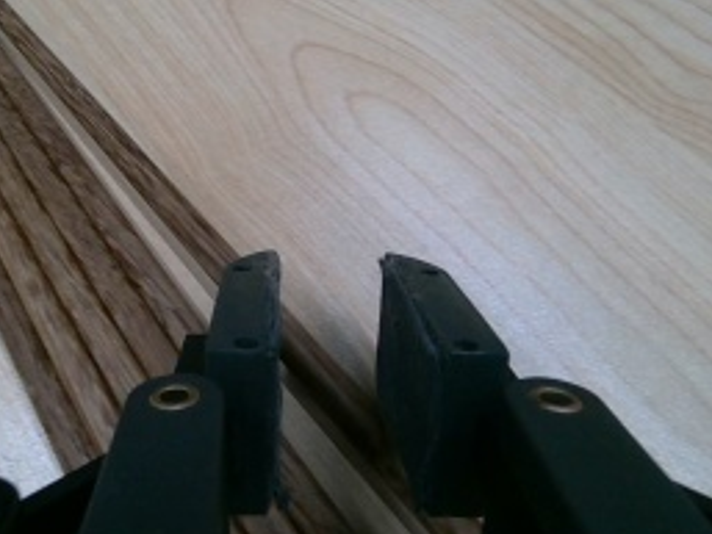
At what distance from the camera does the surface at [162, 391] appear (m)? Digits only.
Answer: 0.068
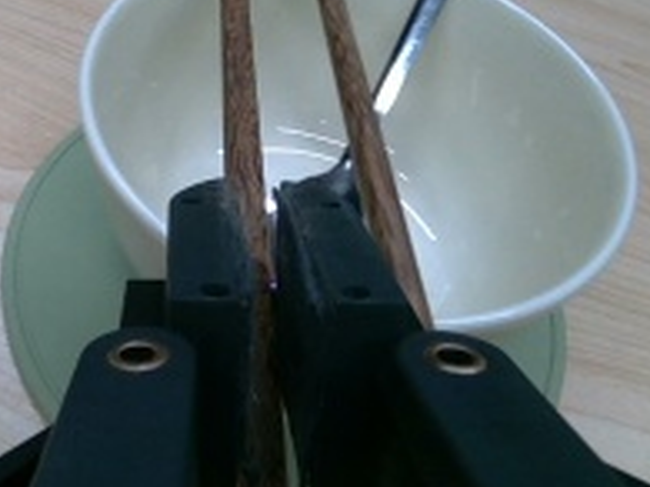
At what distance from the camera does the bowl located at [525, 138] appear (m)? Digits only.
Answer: 0.196
